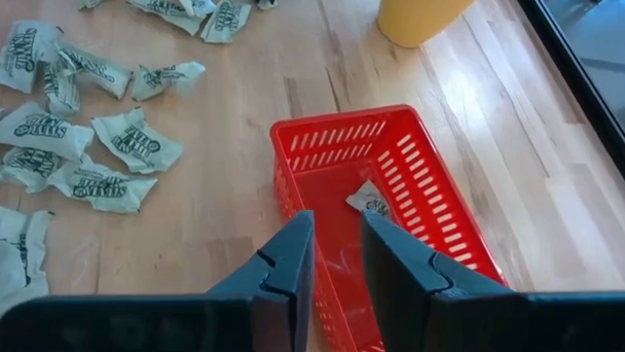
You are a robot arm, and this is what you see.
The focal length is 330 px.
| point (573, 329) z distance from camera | 36 mm |
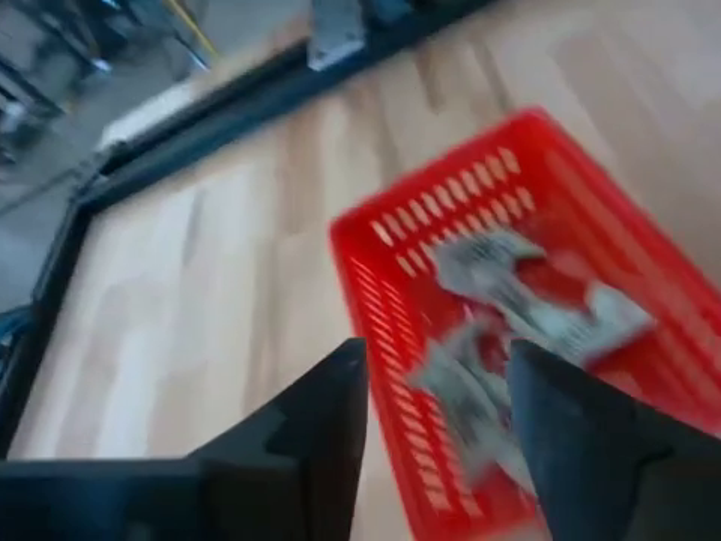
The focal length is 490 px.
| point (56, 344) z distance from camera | 413 mm |
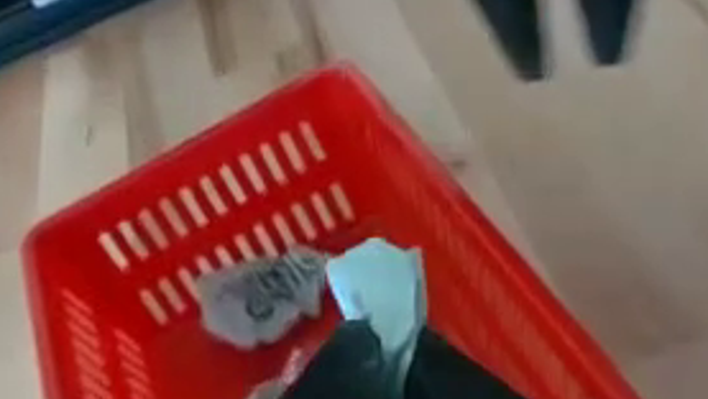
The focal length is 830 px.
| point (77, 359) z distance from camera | 216 mm |
